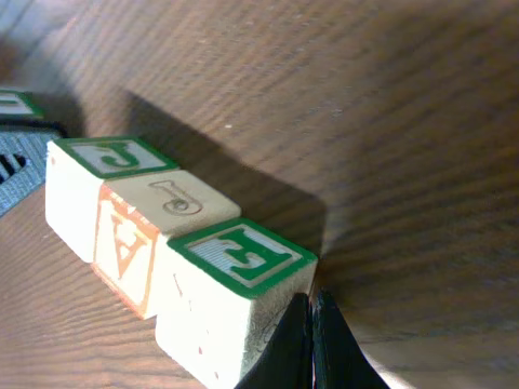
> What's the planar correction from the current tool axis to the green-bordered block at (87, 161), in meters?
In the end effector's frame, pointing the fingers straight at the green-bordered block at (87, 161) calls for a shift of 0.065 m to the left and 0.036 m up.
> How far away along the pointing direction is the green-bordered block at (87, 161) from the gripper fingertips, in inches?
About 1.0 in along the axis.
